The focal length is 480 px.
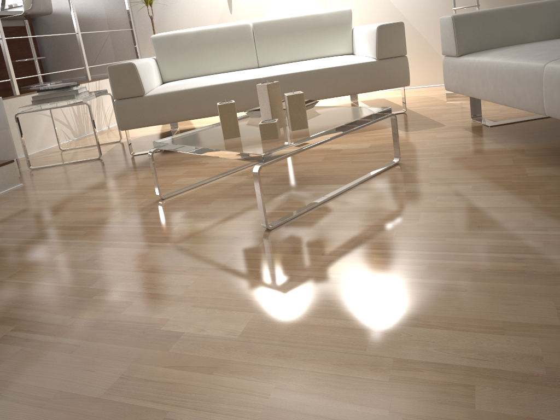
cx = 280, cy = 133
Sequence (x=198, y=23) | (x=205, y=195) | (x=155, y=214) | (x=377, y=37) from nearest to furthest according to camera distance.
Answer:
1. (x=155, y=214)
2. (x=205, y=195)
3. (x=377, y=37)
4. (x=198, y=23)

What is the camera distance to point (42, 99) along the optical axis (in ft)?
9.99

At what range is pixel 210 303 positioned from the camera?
1.17 metres

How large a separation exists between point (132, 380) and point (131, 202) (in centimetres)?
120

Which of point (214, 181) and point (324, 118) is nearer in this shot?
point (324, 118)

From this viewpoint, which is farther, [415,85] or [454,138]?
[415,85]

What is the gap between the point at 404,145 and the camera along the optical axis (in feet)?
7.59

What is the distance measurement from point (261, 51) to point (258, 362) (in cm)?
268

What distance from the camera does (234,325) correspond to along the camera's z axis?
1.06 meters

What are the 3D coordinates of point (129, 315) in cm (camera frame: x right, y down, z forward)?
(-37, 44, 117)

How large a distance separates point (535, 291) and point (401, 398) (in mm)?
427

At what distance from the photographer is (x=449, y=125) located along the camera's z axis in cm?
258

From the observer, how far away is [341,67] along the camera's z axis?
286cm

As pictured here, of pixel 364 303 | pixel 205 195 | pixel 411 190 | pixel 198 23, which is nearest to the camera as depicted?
pixel 364 303

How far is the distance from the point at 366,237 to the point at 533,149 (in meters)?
1.00

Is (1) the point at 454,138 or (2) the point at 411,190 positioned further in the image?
(1) the point at 454,138

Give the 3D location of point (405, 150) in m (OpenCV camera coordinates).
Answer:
(0.58, 0.08, 2.23)

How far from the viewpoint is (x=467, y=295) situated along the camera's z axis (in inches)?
41.2

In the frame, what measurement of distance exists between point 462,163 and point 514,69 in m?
0.41

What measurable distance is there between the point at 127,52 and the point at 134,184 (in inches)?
117

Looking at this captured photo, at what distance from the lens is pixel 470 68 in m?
2.21

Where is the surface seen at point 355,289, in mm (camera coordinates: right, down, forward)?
(180, 369, 1135)

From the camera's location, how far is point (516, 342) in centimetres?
88
